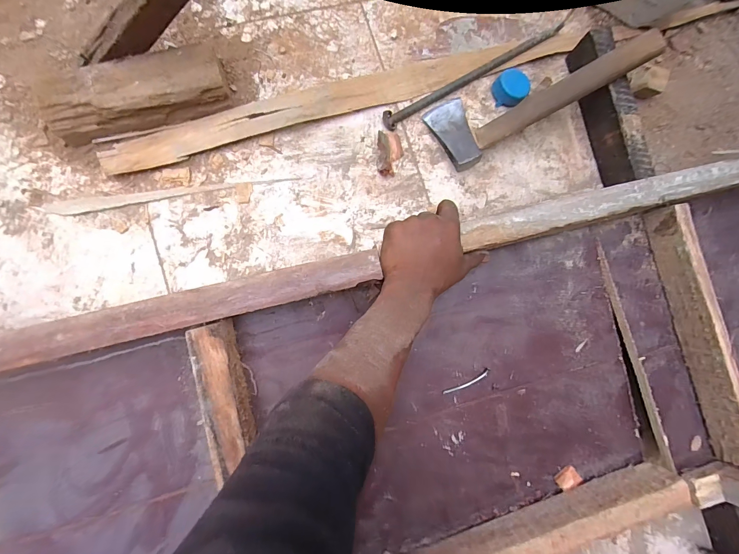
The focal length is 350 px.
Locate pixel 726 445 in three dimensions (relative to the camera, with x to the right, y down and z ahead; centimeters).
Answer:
(44.8, 21.2, 44.0)

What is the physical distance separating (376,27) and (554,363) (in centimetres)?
57.8

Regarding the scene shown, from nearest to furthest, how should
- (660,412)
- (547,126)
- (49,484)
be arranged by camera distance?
(49,484) < (660,412) < (547,126)

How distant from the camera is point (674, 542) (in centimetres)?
52.3

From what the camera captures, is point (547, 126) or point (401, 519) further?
point (547, 126)

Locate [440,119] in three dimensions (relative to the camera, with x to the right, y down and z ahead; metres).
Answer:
(0.111, -0.247, 0.548)

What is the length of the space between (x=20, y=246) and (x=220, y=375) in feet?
1.146

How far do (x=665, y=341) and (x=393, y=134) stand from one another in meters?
0.483

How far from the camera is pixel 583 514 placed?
1.393 feet

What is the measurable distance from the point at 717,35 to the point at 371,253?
815 mm

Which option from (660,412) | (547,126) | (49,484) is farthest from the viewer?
(547,126)

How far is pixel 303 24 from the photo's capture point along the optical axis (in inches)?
21.58

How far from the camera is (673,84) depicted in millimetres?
625

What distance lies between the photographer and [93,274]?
0.473m

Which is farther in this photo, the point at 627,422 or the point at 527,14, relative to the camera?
the point at 527,14

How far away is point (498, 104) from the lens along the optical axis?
57.3 centimetres

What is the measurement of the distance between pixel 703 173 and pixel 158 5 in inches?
28.91

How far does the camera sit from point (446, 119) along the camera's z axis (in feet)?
1.792

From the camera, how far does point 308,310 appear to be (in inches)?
17.45

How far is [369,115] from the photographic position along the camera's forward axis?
0.543 m

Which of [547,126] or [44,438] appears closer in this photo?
[44,438]

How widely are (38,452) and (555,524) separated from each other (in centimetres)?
60.5

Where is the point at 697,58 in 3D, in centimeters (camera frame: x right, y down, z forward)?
(59.3, -39.5, 63.4)
